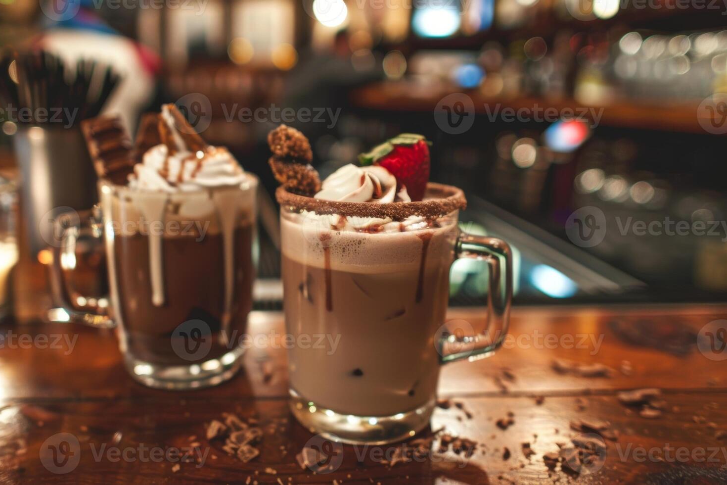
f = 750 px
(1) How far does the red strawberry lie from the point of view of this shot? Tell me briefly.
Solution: Approximately 34 centimeters.
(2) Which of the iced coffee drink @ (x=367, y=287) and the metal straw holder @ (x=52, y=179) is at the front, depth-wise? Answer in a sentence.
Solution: It looks like the iced coffee drink is nearer.
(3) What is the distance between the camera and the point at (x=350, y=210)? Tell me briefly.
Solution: 32 centimeters.
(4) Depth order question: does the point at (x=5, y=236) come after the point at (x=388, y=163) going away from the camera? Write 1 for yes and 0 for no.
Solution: 1
